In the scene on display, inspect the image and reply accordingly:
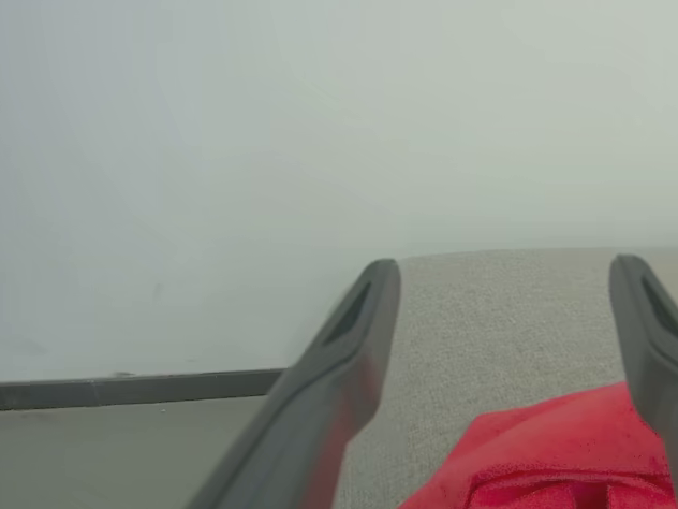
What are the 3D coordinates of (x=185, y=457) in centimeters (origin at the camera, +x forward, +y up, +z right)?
(77.8, -27.8, -20.6)

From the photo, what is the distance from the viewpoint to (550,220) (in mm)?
686

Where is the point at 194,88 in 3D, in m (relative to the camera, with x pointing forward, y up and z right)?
(0.632, 0.174, -0.146)

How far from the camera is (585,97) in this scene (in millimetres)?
604

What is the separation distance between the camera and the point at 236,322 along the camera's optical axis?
781 mm

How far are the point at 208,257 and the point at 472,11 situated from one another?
0.430 m

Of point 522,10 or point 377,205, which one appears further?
point 377,205

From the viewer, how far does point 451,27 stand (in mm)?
582

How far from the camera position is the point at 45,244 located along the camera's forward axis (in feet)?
2.389

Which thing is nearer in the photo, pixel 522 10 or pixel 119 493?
pixel 522 10

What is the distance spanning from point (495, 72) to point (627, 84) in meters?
0.164

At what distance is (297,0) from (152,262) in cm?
36.0

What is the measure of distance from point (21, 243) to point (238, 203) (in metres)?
0.254

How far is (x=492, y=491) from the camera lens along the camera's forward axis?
0.572 ft

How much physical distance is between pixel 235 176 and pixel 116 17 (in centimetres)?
18.6

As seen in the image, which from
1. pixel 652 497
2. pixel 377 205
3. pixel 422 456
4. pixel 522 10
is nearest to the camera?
pixel 652 497

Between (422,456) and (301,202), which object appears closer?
(422,456)

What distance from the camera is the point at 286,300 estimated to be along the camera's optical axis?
76.1cm

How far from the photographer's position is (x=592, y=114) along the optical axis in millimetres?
613

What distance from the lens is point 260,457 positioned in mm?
72

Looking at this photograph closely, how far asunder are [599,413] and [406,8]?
1.667ft

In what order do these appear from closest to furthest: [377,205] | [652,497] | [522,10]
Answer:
[652,497], [522,10], [377,205]

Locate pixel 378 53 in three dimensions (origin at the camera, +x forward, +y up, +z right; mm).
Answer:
(600, 217, 44)
